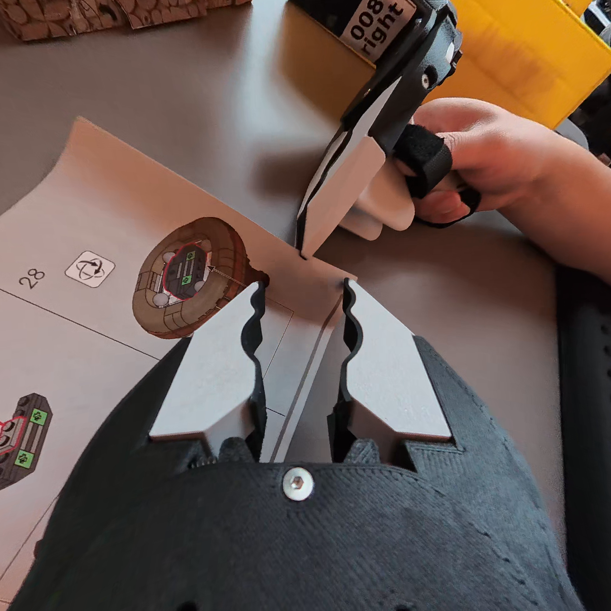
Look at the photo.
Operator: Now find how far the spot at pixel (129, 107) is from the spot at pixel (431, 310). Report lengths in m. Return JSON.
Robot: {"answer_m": 0.248}
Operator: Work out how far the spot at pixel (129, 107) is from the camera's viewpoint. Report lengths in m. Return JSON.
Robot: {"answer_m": 0.163}
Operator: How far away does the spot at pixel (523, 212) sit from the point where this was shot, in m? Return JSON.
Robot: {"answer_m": 0.224}
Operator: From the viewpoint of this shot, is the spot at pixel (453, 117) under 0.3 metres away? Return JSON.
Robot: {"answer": true}
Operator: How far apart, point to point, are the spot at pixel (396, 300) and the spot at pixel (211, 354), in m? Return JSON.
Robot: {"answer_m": 0.144}
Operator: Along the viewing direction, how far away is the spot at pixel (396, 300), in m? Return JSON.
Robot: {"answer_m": 0.188}
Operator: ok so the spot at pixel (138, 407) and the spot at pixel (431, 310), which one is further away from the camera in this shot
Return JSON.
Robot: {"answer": "spot at pixel (431, 310)"}
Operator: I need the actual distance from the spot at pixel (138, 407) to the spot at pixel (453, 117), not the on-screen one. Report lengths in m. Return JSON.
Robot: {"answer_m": 0.235}
